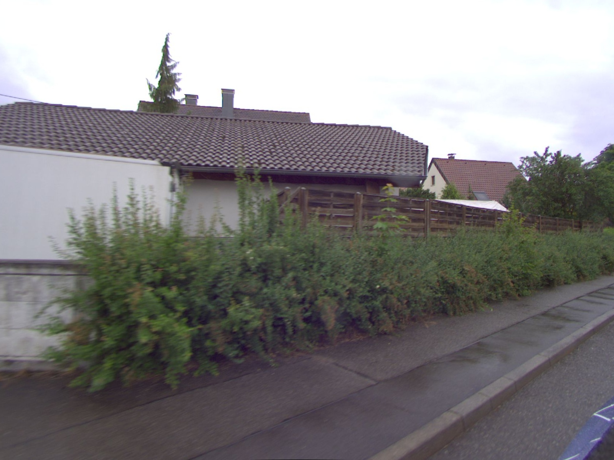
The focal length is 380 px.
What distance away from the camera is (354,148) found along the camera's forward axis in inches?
364

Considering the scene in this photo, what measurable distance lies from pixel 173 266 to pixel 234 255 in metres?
0.68

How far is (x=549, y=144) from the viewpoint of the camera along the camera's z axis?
58.8 ft

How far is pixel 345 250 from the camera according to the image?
5.22 metres

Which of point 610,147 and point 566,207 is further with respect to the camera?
point 610,147

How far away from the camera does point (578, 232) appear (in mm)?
13745

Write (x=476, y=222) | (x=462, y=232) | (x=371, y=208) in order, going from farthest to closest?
(x=476, y=222) → (x=462, y=232) → (x=371, y=208)

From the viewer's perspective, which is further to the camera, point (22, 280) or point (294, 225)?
point (294, 225)

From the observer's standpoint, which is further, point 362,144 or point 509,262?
point 362,144

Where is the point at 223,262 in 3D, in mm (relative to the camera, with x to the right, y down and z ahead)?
(-876, 329, 3993)

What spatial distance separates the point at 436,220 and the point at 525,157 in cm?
1328

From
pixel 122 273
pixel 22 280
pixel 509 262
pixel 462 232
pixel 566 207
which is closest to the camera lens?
pixel 122 273

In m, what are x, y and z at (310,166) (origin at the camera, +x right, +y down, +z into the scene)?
(0.07, -1.16, 7.25)

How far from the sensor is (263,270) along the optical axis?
4.32 m

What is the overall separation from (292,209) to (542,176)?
15867mm

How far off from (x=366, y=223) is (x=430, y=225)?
2.08m

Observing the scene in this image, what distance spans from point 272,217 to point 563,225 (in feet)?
44.3

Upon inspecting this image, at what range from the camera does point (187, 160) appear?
270 inches

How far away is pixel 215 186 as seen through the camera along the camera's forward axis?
7492 millimetres

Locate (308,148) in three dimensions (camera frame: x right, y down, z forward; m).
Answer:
(0.03, -1.83, 8.89)

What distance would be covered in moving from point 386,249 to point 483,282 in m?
2.78

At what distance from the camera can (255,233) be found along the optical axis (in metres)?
4.42

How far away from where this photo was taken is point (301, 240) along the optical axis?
196 inches
